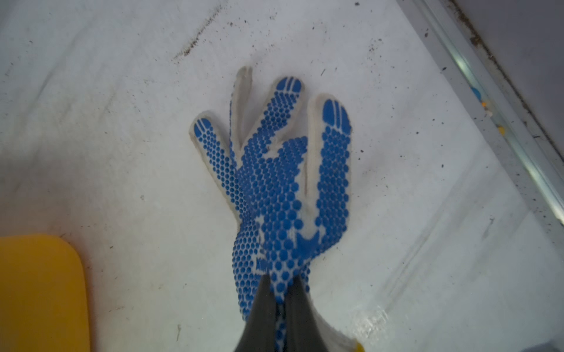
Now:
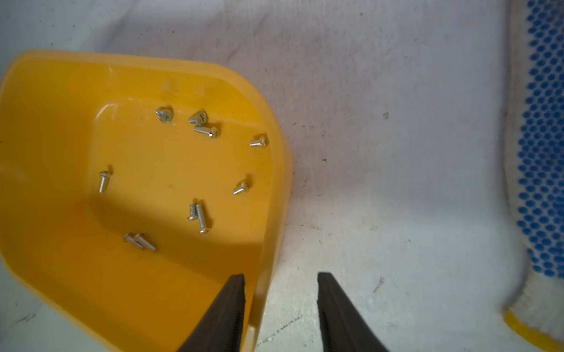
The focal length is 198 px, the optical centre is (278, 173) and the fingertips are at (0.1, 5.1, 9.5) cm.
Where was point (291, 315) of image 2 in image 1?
out of view
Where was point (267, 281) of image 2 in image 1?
out of view
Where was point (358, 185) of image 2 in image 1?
[140, 257]
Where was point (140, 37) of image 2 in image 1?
out of view
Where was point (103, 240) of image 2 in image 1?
out of view
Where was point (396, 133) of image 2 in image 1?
[153, 207]
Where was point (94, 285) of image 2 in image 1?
out of view
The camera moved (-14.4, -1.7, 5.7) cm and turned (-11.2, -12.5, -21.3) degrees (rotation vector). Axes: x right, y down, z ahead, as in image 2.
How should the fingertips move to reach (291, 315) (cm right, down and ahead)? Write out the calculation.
In image 1: out of view, so can't triangulate
Depth by eye ~ 15.7 cm
Right of the camera ~ 1.0 cm
Down from the camera ~ 10.6 cm
Offset = (right, down, depth) - fingertips = (1.0, 10.6, 15.7) - (0.1, 5.1, 9.5) = (0.9, 5.5, 6.2) cm
Is that point where the fingertips would close? no
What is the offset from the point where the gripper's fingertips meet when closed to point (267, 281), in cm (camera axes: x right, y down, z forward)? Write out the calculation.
In image 1: out of view, so can't triangulate
Depth by eye ~ 8.5 cm
Right of the camera ~ -0.5 cm
Down from the camera ~ 4.3 cm
Offset = (right, down, depth) - fingertips = (-0.5, 4.3, 8.5) - (0.1, 5.1, 9.5) = (-0.6, -0.8, -1.0) cm
Is that point where the fingertips would close? maybe
